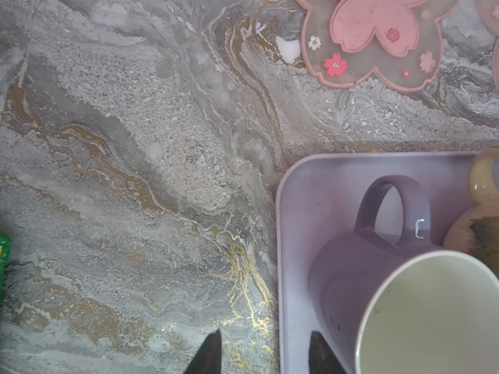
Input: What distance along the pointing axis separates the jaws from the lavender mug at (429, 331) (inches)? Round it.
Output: 2
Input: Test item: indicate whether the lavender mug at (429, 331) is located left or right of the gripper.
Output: right
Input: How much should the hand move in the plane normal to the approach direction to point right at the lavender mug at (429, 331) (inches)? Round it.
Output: right: 4, down: 2
